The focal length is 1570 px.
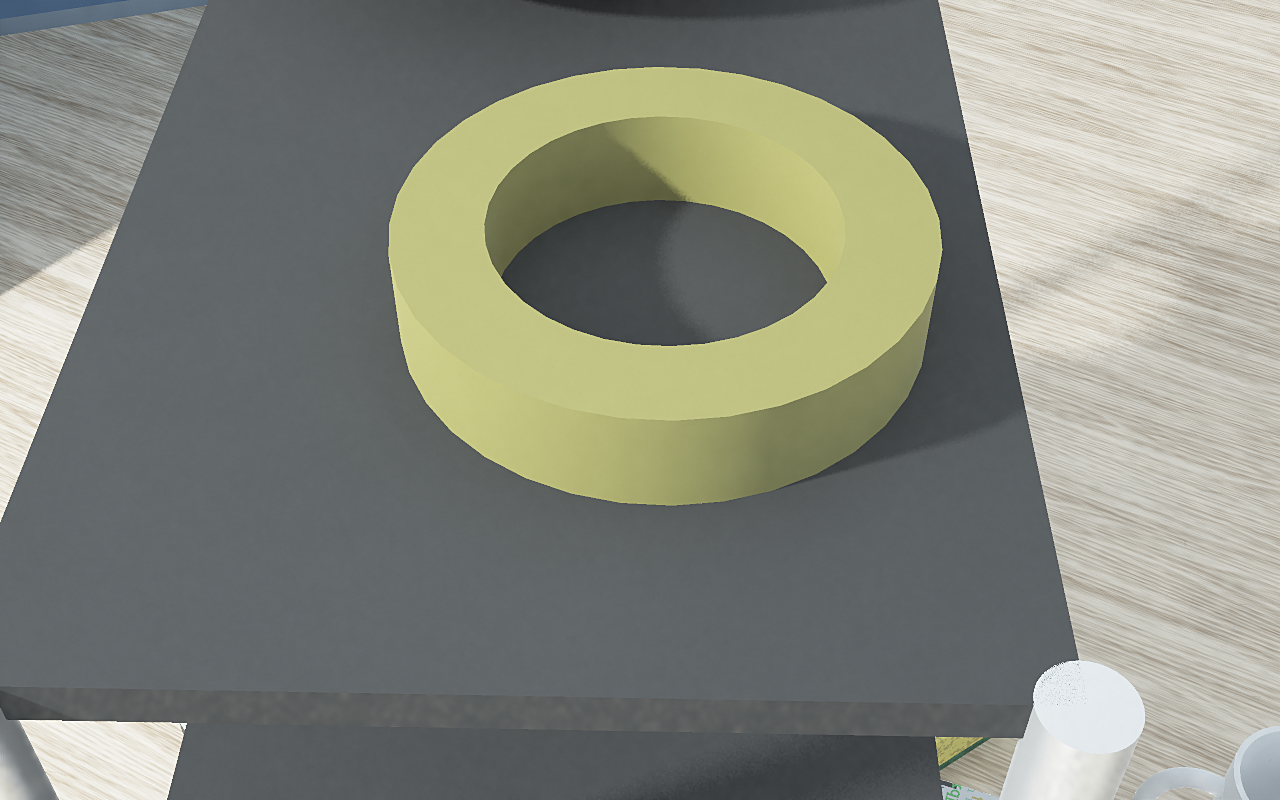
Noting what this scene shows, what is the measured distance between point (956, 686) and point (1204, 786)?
55.8cm

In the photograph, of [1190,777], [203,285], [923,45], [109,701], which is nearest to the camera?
[109,701]

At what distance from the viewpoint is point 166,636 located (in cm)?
28.4

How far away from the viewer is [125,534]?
30.1cm

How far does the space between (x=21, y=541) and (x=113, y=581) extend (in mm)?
22

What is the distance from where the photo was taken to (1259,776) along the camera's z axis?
802 mm

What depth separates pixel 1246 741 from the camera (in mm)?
768

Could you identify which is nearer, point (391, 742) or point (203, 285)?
point (203, 285)

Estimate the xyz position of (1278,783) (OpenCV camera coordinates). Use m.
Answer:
(0.328, 0.197, 0.805)

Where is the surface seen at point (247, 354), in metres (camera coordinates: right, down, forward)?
(-0.084, -0.010, 0.336)

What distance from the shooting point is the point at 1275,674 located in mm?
928

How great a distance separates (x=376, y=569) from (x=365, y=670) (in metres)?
0.02

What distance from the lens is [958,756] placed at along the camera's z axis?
2.900ft

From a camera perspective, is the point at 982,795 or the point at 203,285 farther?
the point at 982,795

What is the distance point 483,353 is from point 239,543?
59mm

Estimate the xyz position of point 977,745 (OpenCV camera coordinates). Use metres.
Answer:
(0.192, 0.196, 0.891)

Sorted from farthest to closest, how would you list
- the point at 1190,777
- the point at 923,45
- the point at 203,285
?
the point at 1190,777, the point at 923,45, the point at 203,285

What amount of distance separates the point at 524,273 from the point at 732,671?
116mm

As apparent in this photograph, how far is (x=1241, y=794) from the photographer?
74.7 centimetres

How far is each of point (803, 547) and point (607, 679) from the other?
0.157 ft

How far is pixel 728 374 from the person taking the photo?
29.8 cm

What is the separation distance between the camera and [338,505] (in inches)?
12.06
